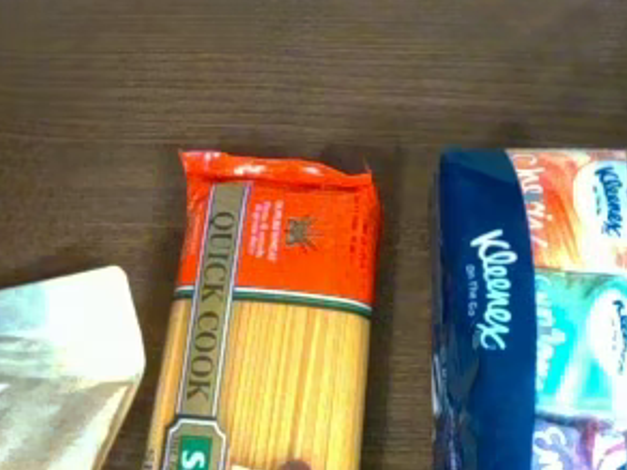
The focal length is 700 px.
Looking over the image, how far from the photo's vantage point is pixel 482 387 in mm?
236

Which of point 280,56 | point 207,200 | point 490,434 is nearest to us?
point 490,434

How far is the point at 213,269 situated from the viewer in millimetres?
292

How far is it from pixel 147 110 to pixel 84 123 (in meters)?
0.033

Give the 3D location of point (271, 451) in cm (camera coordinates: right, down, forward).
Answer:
(-1.6, 8.2, 26.3)

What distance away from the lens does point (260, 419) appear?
0.879 feet

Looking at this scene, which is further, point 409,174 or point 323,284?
point 409,174

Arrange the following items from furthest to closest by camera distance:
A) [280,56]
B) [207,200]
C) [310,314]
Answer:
[280,56]
[207,200]
[310,314]

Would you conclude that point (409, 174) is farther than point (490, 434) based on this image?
Yes

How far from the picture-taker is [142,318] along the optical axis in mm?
320

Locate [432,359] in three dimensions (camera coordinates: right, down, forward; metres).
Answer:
(0.050, 0.052, 0.293)

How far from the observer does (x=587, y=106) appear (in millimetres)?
342

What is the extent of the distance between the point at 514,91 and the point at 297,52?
0.372ft

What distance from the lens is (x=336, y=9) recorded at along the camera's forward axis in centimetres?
37.6

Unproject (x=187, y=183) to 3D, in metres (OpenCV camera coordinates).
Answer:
(-0.057, -0.024, 0.320)

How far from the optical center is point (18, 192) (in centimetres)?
35.1

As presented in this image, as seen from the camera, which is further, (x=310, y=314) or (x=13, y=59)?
(x=13, y=59)

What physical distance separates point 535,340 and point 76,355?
18.7 centimetres

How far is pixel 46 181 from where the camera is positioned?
0.352 metres

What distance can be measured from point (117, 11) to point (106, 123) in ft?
0.234

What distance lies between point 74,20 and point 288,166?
0.558 ft

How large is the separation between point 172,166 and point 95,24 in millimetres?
103

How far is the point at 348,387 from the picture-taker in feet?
0.910
